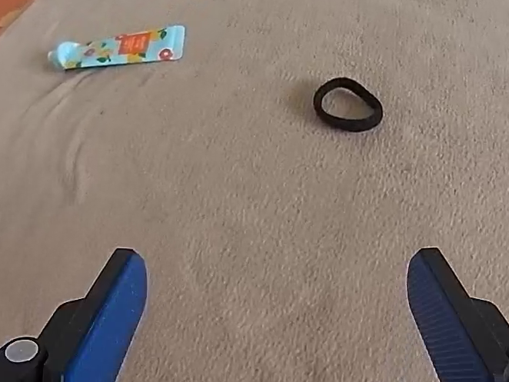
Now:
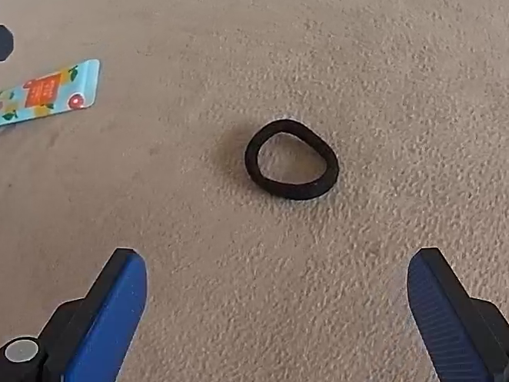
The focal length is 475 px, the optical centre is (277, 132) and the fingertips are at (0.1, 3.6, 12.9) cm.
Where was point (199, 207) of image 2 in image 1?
[273, 135]
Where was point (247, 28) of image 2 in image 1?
[310, 16]
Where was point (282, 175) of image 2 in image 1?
[342, 113]
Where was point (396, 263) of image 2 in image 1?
[422, 178]
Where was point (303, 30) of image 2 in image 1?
[354, 22]
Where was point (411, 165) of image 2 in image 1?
[433, 117]
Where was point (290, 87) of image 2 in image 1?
[345, 59]
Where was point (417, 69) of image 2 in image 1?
[439, 56]
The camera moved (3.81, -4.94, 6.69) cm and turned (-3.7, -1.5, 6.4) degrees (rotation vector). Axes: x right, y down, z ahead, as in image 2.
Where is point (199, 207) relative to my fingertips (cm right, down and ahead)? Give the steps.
Same point in image 1: (273, 135)
Lens distortion: small
Corrected for the turn = (273, 135) rotated by (3.7, 1.5, -6.4) degrees = (284, 104)
Shift in y = 104 − 207 = -103 px
Pixels from centre = 104 − 132 = -28 px
Depth = (focal length × move down − pixels from centre × move ahead) ÷ shift = (475 × (-4.94) − (-28) × 6.69) ÷ (-103) = (-2346.5 − (-187.32)) ÷ (-103) = -2159.18 ÷ (-103) = 21.0 cm
Right of the camera = (x − centre x) × depth ÷ focal length = (199 − 277) × 21.0 ÷ 475 = -3.4 cm
Down from the camera = (y − centre y) × depth ÷ focal length = (207 − 132) × 21.0 ÷ 475 = 3.3 cm
Offset = (right, down, depth) − fingertips = (-3.4, 3.3, 21.0) − (0.1, 3.6, 12.9) = (-3.5, -0.3, 8.1) cm
Between the fingers? no
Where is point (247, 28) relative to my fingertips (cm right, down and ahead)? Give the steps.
Same point in image 1: (310, 16)
Lens distortion: small
Corrected for the turn = (310, 16) rotated by (3.7, 1.5, -6.4) degrees = (308, -21)
Shift in x = 308 − 247 = 61 px
Pixels from centre = 308 − 277 = 31 px
Depth = (focal length × move right − pixels from centre × move ahead) ÷ shift = (475 × 3.81 − 31 × 6.69) ÷ 61 = (1809.75 − 207.39) ÷ 61 = 1602.36 ÷ 61 = 26.3 cm
Right of the camera = (x − centre x) × depth ÷ focal length = (247 − 277) × 26.3 ÷ 475 = -1.7 cm
Down from the camera = (y − centre y) × depth ÷ focal length = (28 − 132) × 26.3 ÷ 475 = -5.8 cm
Offset = (right, down, depth) − fingertips = (-1.7, -5.8, 26.3) − (0.1, 3.6, 12.9) = (-1.8, -9.4, 13.4) cm
Between the fingers? no
